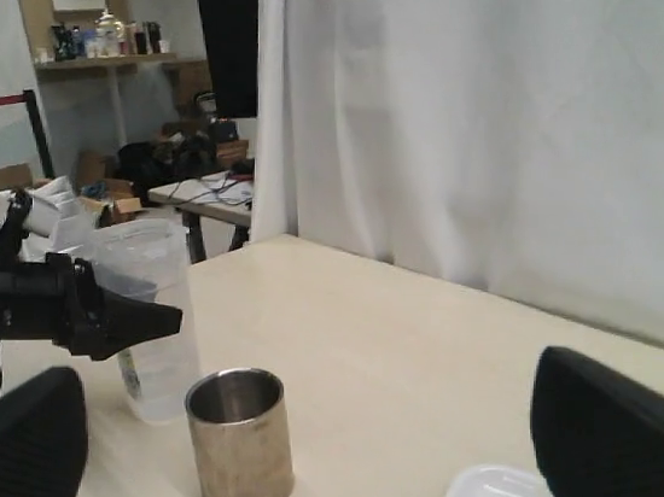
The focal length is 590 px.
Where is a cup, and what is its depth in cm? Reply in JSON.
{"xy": [227, 436], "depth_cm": 40.0}
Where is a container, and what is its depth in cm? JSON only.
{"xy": [141, 255], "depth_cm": 47.8}
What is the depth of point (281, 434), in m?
0.426
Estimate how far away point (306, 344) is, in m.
0.651
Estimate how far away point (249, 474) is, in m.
0.410
